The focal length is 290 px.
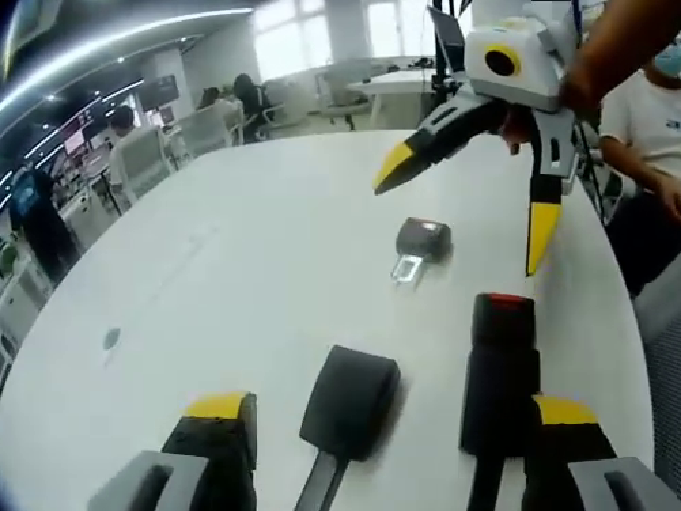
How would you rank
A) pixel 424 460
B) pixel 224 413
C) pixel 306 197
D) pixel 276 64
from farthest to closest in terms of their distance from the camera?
pixel 276 64
pixel 306 197
pixel 424 460
pixel 224 413

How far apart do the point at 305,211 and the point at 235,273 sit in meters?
0.147

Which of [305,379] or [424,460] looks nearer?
[424,460]

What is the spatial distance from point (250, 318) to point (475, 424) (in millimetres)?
230

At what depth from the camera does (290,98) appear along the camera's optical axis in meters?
4.166

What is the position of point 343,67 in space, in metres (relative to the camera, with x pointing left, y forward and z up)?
(0.070, 3.719, 2.849)

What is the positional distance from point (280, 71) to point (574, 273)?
5.240m

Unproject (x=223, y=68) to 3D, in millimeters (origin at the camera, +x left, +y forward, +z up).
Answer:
(2364, 4324, 3493)

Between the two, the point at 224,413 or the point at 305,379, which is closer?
the point at 224,413

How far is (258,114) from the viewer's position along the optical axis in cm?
360.4

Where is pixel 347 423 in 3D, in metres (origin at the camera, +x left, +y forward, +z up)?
(-0.001, 0.157, -0.103)

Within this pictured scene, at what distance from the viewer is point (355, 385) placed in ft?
0.572

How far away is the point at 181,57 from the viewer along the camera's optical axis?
4237 millimetres

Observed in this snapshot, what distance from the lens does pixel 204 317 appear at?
0.302 metres

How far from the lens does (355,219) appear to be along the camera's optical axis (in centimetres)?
38.6

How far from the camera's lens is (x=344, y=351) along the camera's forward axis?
0.196m

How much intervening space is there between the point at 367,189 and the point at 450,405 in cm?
35.2

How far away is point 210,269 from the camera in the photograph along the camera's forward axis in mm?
375

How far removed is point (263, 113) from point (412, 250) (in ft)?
13.345

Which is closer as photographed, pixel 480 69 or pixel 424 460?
pixel 424 460

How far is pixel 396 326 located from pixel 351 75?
4425 millimetres

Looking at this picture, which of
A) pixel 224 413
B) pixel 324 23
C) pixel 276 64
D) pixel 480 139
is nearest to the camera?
pixel 224 413

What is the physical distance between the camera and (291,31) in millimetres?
3681
